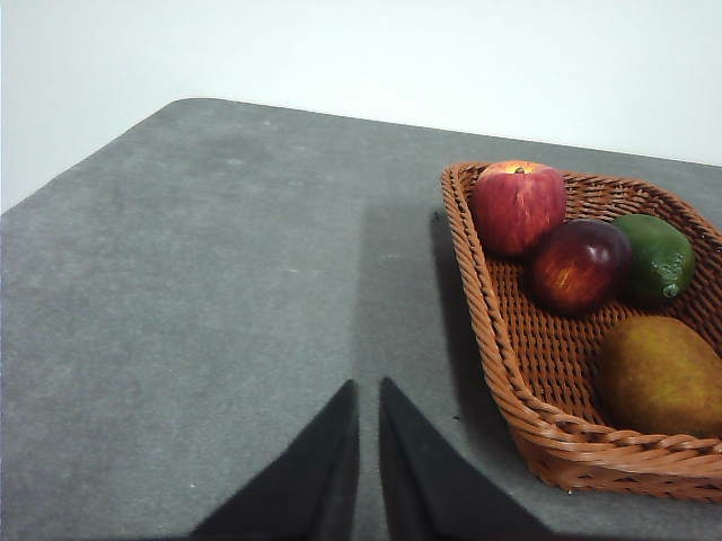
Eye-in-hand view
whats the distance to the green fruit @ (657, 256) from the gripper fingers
The green fruit @ (657, 256) is 0.290m away.

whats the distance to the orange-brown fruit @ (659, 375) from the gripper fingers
The orange-brown fruit @ (659, 375) is 0.190m away.

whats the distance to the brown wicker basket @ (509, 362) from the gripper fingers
The brown wicker basket @ (509, 362) is 0.118m away.

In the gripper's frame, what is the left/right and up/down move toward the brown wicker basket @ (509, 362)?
The gripper should go 0.060m right and 0.045m down.

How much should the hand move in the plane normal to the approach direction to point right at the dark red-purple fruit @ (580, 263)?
Move the gripper 0.130m right and 0.036m down.

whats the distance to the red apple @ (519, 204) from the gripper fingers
The red apple @ (519, 204) is 0.272m away.

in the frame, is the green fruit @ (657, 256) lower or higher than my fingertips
The green fruit @ (657, 256) is higher in the frame.

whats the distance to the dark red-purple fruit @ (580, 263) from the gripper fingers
The dark red-purple fruit @ (580, 263) is 0.238m away.

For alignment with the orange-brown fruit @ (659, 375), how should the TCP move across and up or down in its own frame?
You'd move 0.140m right and 0.064m down.

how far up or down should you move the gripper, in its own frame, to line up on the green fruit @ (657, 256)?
Shift 0.039m down.

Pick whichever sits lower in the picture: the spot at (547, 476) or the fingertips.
In the picture, the spot at (547, 476) appears lower than the fingertips.

